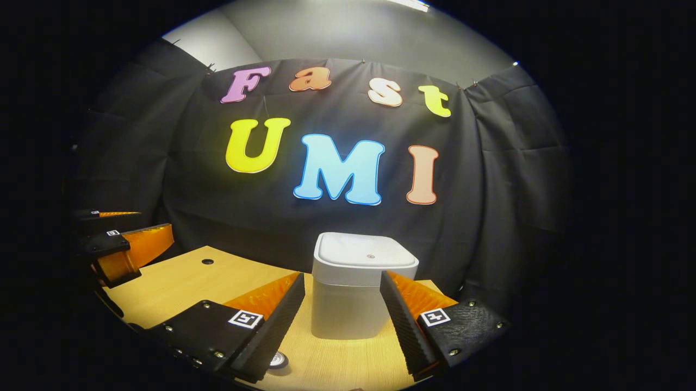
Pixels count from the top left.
Operator: How far from the camera would you say the spot at (443, 170) is?
a) 71.7 cm
b) 33.0 cm
Robot: a)
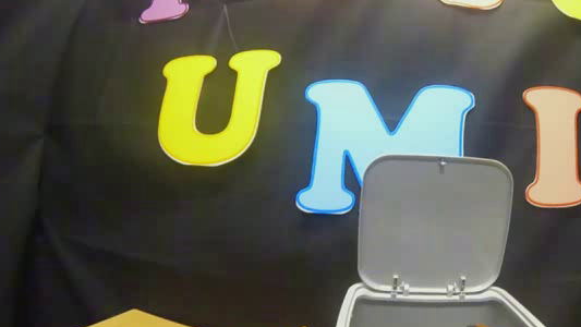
Operator: How far from the camera would you say the spot at (282, 87) is?
a) 48.8 cm
b) 72.1 cm
Robot: b)
